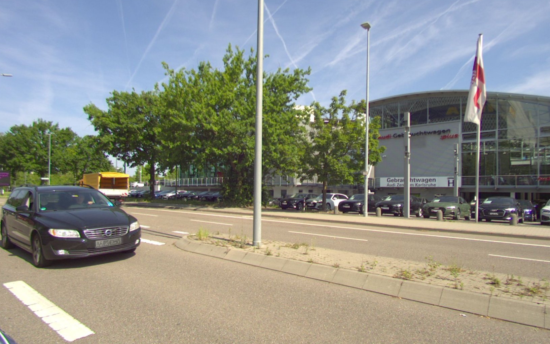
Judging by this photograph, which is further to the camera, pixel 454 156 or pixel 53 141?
pixel 53 141

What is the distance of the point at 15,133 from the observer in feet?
203

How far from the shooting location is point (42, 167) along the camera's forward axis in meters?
59.7

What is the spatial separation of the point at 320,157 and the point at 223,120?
26.2 ft

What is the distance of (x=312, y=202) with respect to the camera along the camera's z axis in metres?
24.0

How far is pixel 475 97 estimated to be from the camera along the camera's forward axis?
1579cm

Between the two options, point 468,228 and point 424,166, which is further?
point 424,166

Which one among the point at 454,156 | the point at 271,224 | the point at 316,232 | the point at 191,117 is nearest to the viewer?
the point at 316,232

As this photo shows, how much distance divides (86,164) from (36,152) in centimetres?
1787

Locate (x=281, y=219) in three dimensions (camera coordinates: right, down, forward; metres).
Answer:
(0.35, 2.54, 18.37)

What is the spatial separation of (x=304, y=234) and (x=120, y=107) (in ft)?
87.9

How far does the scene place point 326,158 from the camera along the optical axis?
2078cm

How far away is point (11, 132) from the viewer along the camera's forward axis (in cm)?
6190

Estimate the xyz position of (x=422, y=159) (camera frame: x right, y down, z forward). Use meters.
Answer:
(15.45, -1.24, 35.17)

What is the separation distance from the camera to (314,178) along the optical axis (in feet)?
68.8

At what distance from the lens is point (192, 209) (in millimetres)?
24578

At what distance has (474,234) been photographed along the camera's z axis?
1256 centimetres

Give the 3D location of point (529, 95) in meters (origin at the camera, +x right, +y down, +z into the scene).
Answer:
(21.71, -6.35, 28.69)

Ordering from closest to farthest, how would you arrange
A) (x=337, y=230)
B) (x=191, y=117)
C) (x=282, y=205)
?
1. (x=337, y=230)
2. (x=191, y=117)
3. (x=282, y=205)

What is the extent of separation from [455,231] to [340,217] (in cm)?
608

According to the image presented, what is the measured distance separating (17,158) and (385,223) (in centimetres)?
6359

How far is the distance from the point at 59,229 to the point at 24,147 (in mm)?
65006
